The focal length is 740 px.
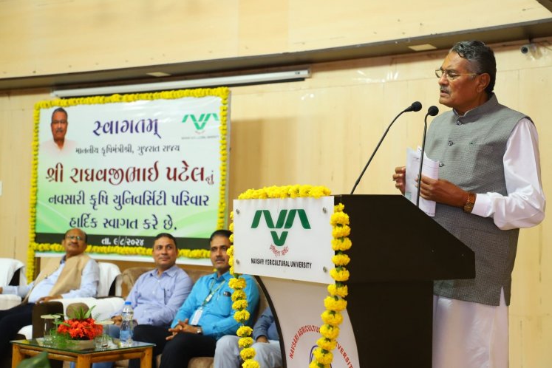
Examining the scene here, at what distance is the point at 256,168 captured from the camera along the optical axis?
614 centimetres

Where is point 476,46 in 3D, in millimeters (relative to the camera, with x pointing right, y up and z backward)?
(682, 468, -2498)

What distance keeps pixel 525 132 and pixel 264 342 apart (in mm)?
2624

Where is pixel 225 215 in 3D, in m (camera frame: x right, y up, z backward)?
(-0.41, -0.25, -5.93)

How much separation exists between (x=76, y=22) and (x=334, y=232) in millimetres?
5699

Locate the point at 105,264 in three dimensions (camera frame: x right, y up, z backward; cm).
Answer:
(-144, -68, -621)

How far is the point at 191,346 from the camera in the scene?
4.68 m

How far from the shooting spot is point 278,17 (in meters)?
5.91

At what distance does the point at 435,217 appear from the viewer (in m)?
2.43

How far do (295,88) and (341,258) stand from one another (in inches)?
158

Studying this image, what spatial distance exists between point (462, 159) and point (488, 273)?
0.38 meters

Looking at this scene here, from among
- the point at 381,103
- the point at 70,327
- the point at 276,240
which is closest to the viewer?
the point at 276,240

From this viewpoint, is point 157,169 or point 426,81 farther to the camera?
point 157,169

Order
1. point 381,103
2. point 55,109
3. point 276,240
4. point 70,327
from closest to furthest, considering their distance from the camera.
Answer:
point 276,240 → point 70,327 → point 381,103 → point 55,109

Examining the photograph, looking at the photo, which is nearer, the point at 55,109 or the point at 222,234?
the point at 222,234

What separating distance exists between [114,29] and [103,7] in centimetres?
27

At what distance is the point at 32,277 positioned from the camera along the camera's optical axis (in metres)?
6.82

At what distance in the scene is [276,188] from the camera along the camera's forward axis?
7.60ft

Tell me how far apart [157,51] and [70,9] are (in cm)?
120

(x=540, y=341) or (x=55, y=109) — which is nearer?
(x=540, y=341)

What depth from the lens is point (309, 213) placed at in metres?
2.18

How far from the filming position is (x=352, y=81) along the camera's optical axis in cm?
562

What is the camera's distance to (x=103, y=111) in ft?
21.6
